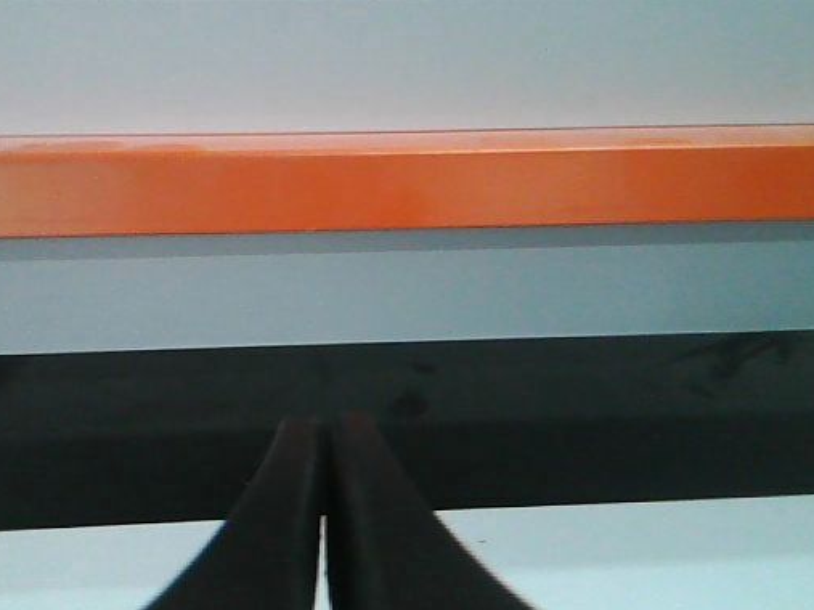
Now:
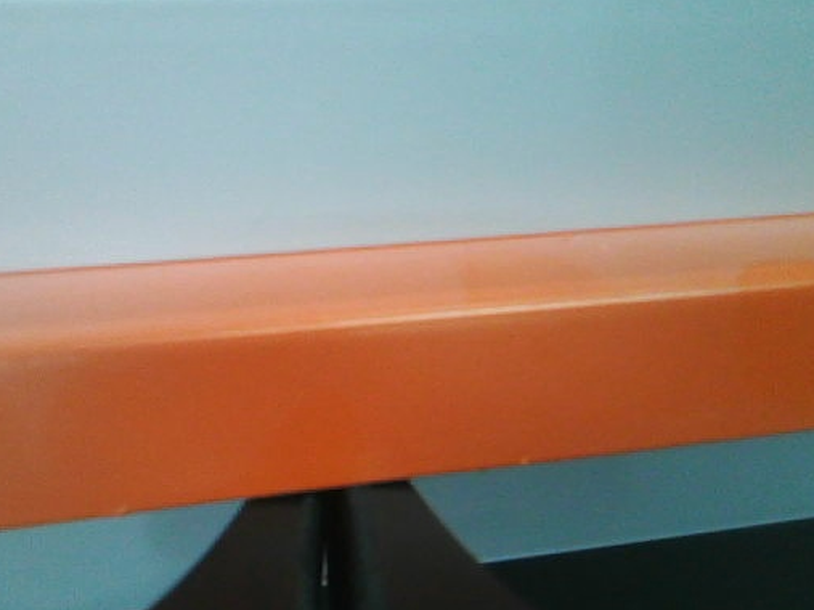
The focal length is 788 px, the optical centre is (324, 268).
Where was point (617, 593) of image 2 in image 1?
[601, 398]
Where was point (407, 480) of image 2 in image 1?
on the gripper
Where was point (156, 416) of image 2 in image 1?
[341, 165]
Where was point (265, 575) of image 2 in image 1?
on the gripper
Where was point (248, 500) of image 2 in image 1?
on the gripper
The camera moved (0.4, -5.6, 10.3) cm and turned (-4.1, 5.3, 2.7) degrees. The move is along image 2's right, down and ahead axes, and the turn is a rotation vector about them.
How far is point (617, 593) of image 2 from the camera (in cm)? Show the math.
Same point in image 1: (601, 398)
Lens distortion: small
With the camera's turn undone = (601, 398) rotated by (4.1, -5.3, -2.7) degrees = (524, 327)
Parallax in y = 327 − 593 = -266 px
Pixels from centre = 327 − 268 = 59 px
Depth = (focal length × move down − pixels from centre × move ahead) / parallax = (788 × (-5.6) − 59 × 10.3) / (-266) = (-4412.8 − 607.7) / (-266) = -5020.5 / (-266) = 18.9 cm
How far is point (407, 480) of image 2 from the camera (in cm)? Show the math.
Same point in image 1: it moves with the camera, so can't triangulate
Depth ≈ 9.5 cm
